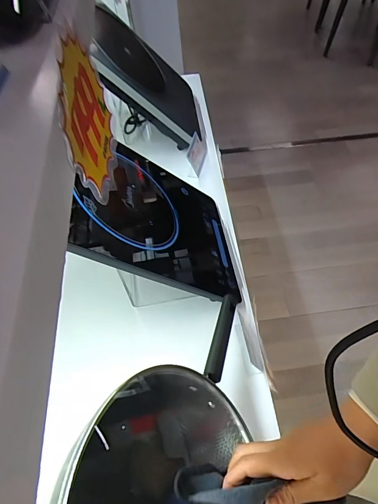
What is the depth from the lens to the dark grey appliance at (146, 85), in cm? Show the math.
Opposite edges: (93, 34), (201, 137)
Physical span across the view ~ 38.8 cm
Apparent span = sqrt((201 - 93)**2 + (137 - 34)**2) = 149 px
Focal length ~ 350 px
Distance from the camera = focal length * physical span / apparent span = 350 * 38.8 / 149 = 91.1 cm
